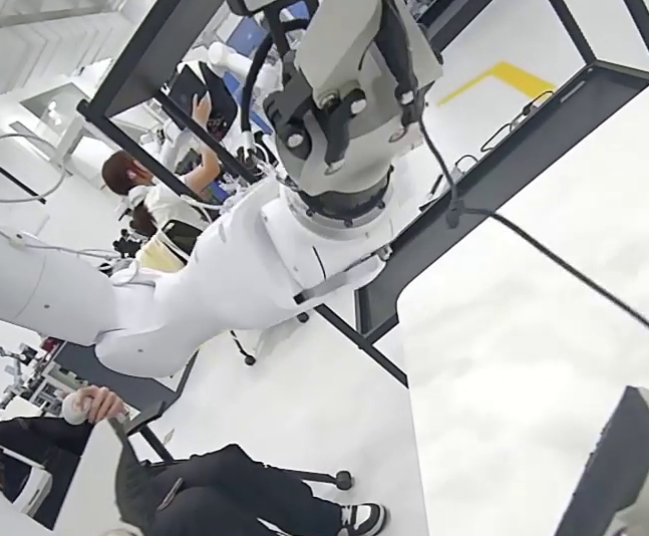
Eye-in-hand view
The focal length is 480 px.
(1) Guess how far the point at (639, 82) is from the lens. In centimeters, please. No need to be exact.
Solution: ~91 cm
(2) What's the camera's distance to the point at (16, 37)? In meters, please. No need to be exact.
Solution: ~4.69 m
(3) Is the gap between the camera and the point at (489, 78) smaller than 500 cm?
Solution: Yes
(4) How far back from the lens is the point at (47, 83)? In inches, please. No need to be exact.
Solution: ~204 in
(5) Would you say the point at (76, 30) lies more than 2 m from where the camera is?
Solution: Yes
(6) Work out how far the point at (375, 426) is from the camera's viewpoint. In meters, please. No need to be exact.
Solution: ~1.57 m
